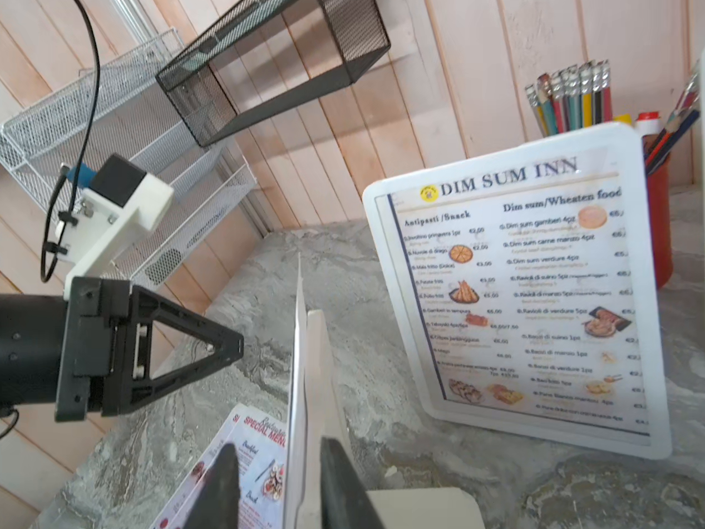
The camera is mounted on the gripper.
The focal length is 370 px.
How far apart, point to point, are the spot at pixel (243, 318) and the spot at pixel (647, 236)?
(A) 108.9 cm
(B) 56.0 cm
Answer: B
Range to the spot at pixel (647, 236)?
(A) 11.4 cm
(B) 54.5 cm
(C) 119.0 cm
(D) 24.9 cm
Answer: D
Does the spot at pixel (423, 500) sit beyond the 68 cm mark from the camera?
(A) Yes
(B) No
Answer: B
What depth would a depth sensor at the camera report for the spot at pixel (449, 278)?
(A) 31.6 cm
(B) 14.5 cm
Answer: A
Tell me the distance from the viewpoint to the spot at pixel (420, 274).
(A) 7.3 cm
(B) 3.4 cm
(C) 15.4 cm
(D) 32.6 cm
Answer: D
